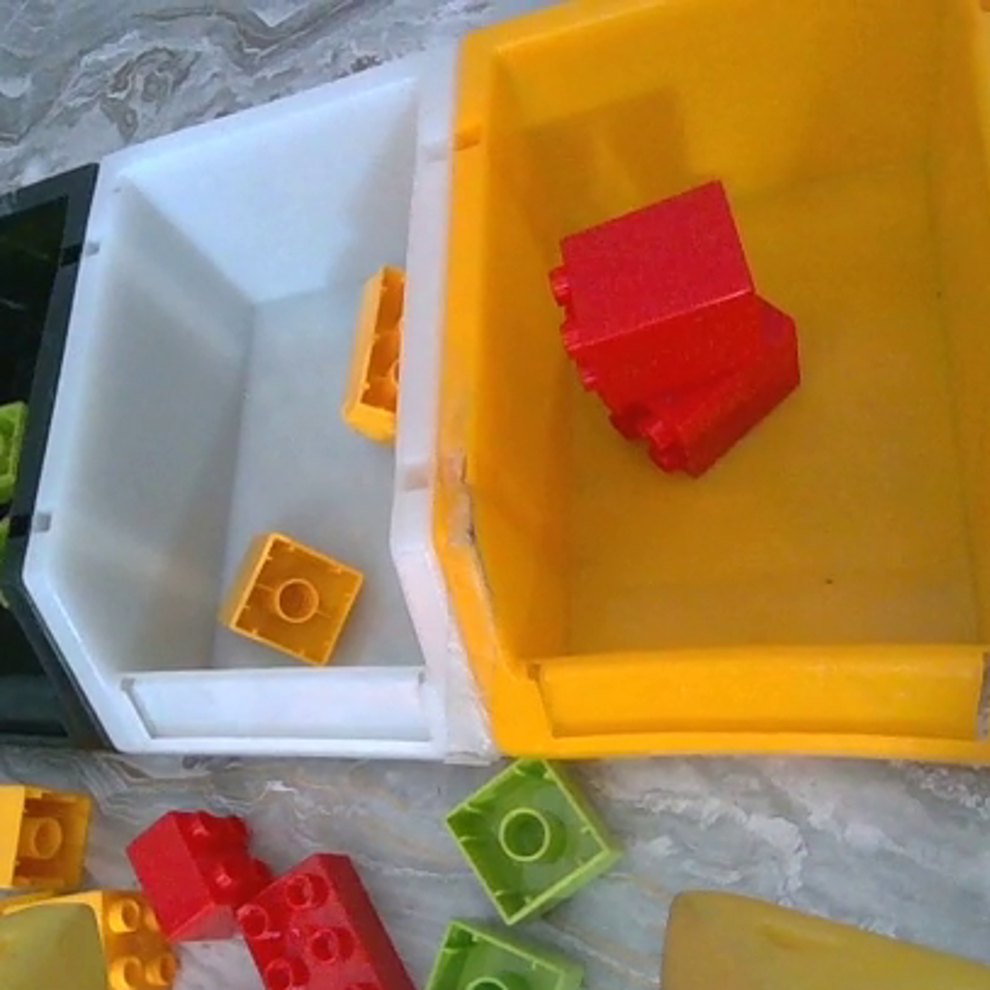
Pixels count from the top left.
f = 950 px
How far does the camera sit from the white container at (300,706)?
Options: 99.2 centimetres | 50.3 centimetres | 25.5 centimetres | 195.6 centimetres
25.5 centimetres
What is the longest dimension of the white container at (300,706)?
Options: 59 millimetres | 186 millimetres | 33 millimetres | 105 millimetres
186 millimetres
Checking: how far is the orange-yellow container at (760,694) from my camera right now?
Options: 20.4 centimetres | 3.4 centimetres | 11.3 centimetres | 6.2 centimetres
20.4 centimetres
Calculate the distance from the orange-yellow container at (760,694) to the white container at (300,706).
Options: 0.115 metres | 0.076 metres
0.115 metres
